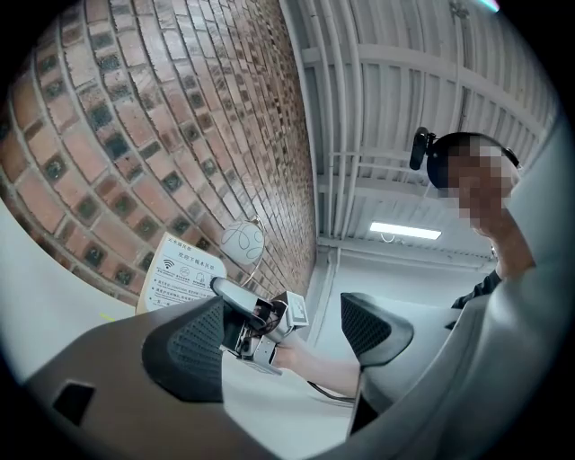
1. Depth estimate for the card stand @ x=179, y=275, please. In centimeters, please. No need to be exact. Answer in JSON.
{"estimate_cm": 15}
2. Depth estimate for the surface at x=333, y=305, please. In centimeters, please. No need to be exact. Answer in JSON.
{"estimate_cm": 257}
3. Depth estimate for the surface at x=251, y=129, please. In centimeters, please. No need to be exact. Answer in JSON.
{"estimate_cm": 49}
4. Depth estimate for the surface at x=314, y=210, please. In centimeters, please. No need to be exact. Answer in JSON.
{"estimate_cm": 199}
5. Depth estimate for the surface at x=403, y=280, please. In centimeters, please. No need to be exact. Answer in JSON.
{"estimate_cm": 245}
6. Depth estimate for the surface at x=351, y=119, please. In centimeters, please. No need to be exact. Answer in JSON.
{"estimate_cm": 119}
